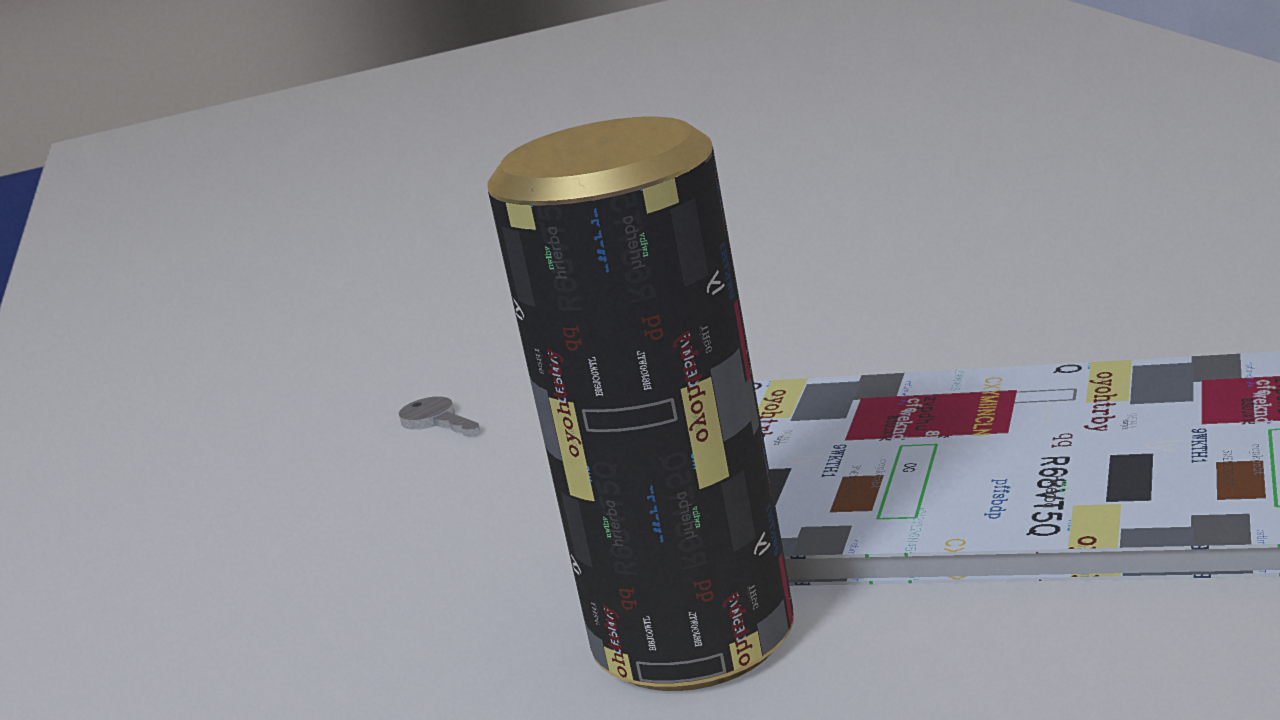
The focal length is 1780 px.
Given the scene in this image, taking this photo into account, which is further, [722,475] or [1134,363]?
[1134,363]

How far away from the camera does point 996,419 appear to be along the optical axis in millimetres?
528

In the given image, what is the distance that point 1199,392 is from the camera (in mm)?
519

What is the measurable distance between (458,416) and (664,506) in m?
0.22

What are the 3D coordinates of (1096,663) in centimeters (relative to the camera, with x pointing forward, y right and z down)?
(41.8, 10.7, 7.1)

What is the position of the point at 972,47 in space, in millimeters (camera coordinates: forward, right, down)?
(990, 185, -174)

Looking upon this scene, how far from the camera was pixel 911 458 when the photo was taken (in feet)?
1.69

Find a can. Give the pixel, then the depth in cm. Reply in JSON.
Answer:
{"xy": [646, 397], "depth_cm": 40.6}

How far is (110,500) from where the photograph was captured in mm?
618

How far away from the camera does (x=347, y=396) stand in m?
0.67

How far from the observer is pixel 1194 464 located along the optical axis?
480 millimetres

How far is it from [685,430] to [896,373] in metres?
0.18

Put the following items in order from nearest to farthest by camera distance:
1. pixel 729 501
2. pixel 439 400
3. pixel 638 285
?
pixel 638 285, pixel 729 501, pixel 439 400

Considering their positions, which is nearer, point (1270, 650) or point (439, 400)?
point (1270, 650)

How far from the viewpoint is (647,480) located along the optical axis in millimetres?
414

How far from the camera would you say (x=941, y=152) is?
81.8 cm

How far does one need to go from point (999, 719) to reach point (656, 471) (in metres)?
0.10

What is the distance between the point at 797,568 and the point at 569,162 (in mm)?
138
